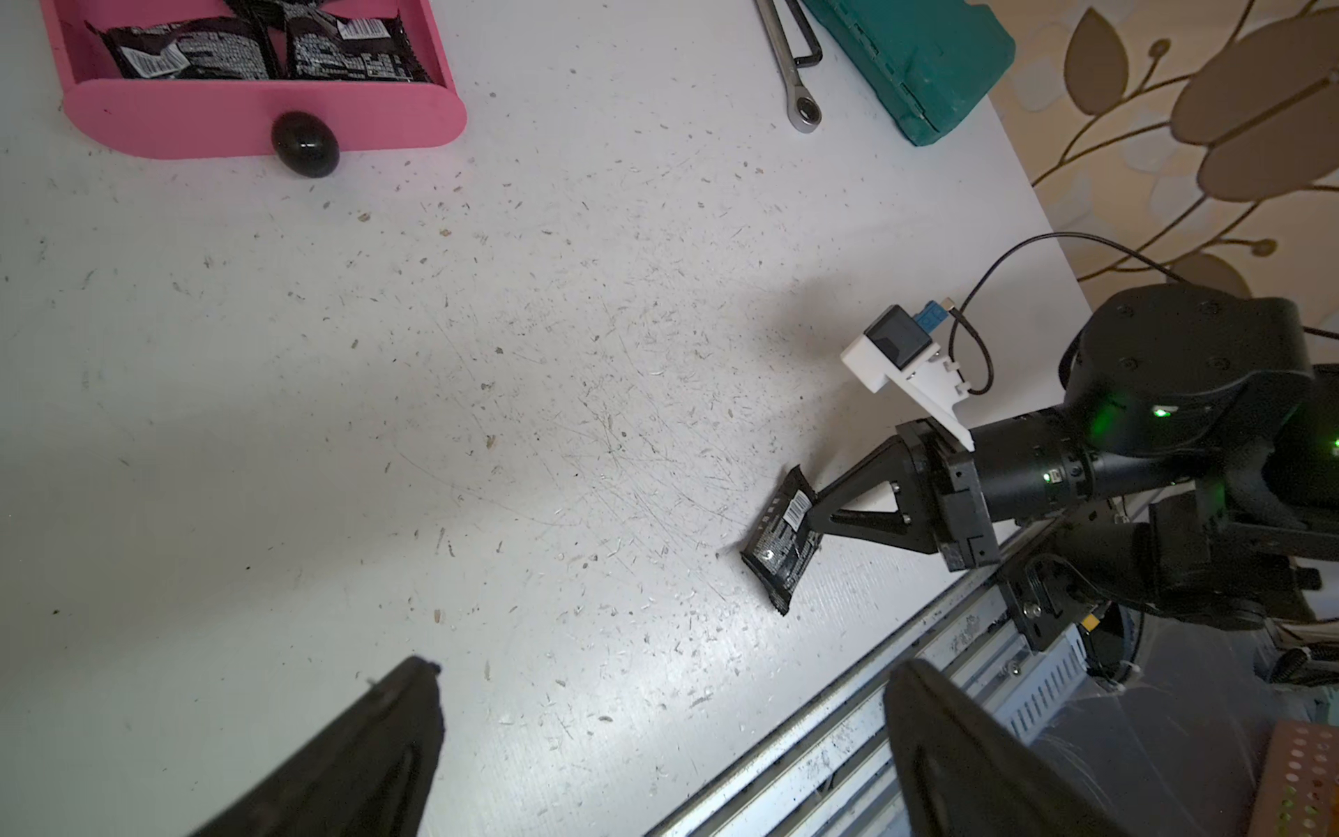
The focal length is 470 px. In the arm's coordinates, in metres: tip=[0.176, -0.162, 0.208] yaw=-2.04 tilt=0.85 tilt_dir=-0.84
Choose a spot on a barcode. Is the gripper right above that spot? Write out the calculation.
Barcode: pixel (169, 62)
Where the gripper would land: (538, 609)
Offset right in the image ≈ -0.207 m
Offset up in the image ≈ 0.252 m
Image right, in the arm's axes = (cos(yaw), sin(yaw)) = (cos(-2.04), sin(-2.04)) = (-0.452, -0.892)
Image up, in the arm's axes = (-sin(yaw), cos(yaw)) = (0.892, -0.452)
Move = offset right × image right + offset up × image up = -0.207 × (-0.452, -0.892) + 0.252 × (0.892, -0.452) = (0.318, 0.071) m
New position = tip + move = (0.176, -0.162) + (0.318, 0.071) = (0.494, -0.091) m
Length of the move = √(0.318² + 0.071²) = 0.326 m
Lined up (within 0.02 m)? 0.326 ≥ 0.02, so no
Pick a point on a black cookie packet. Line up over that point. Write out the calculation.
Black cookie packet: pixel (211, 47)
Where the gripper would land: (538, 609)
Offset right in the image ≈ -0.192 m
Offset up in the image ≈ 0.263 m
Image right, in the arm's axes = (cos(yaw), sin(yaw)) = (cos(-2.04), sin(-2.04)) = (-0.452, -0.892)
Image up, in the arm's axes = (-sin(yaw), cos(yaw)) = (0.892, -0.452)
Move = offset right × image right + offset up × image up = -0.192 × (-0.452, -0.892) + 0.263 × (0.892, -0.452) = (0.321, 0.052) m
New position = tip + move = (0.176, -0.162) + (0.321, 0.052) = (0.497, -0.110) m
Length of the move = √(0.321² + 0.052²) = 0.325 m
Lined up to begin with (within 0.02 m)? 0.325 ≥ 0.02, so no
